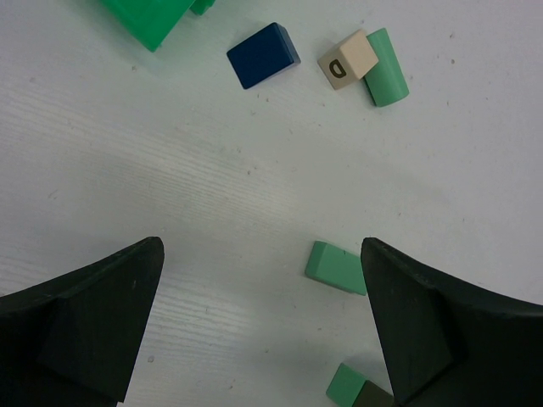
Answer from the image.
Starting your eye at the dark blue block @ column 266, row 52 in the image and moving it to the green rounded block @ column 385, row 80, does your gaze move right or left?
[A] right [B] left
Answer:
A
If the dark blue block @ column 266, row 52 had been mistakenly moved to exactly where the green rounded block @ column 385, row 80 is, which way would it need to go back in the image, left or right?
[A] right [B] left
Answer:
B
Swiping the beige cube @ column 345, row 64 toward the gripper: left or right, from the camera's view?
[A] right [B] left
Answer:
B
